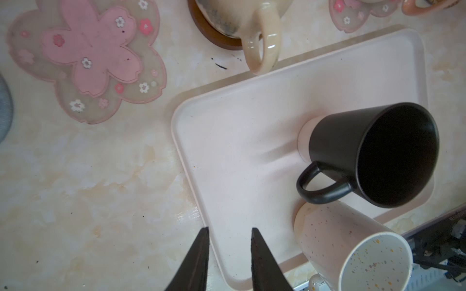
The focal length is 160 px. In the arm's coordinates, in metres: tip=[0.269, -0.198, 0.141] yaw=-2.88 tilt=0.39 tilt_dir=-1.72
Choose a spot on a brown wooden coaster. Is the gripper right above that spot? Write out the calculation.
Brown wooden coaster: pixel (230, 44)
Where the gripper would land: (212, 171)
Error right in the picture ≈ 0.022 m
Error up in the picture ≈ 0.149 m
Picture right, in the arm's axes = (cos(yaw), sin(yaw)) = (cos(-2.88), sin(-2.88)) = (-0.966, -0.259)
Picture up, in the arm's axes = (-sin(yaw), cos(yaw)) = (0.259, -0.966)
Move = error right × picture right + error up × picture up = 0.022 × (-0.966, -0.259) + 0.149 × (0.259, -0.966) = (0.017, -0.150) m
Goal = tip + move = (0.269, -0.198) + (0.017, -0.150) = (0.286, -0.348) m
Length of the move = √(0.017² + (-0.150)²) = 0.151 m
Lined up (within 0.02 m)? 0.151 ≥ 0.02, so no
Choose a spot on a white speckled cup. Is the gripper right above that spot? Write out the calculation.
White speckled cup: pixel (360, 256)
Where the gripper would land: (212, 171)
Error right in the picture ≈ 0.193 m
Error up in the picture ≈ -0.104 m
Picture right, in the arm's axes = (cos(yaw), sin(yaw)) = (cos(-2.88), sin(-2.88)) = (-0.966, -0.259)
Picture up, in the arm's axes = (-sin(yaw), cos(yaw)) = (0.259, -0.966)
Move = error right × picture right + error up × picture up = 0.193 × (-0.966, -0.259) + (-0.104) × (0.259, -0.966) = (-0.213, 0.050) m
Goal = tip + move = (0.269, -0.198) + (-0.213, 0.050) = (0.056, -0.148) m
Length of the move = √((-0.213)² + 0.050²) = 0.219 m
Lined up (within 0.02 m)? 0.219 ≥ 0.02, so no
